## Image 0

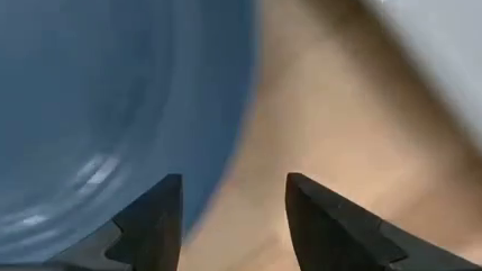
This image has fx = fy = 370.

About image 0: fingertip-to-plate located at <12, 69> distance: 10cm
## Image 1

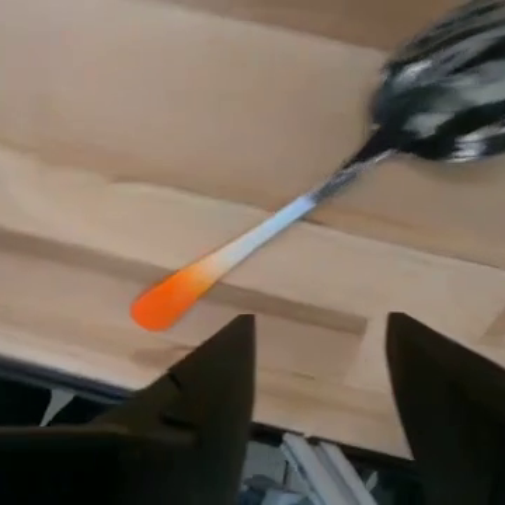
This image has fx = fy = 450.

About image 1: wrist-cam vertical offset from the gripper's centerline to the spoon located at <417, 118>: Up by 5cm
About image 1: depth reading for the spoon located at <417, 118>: 12cm
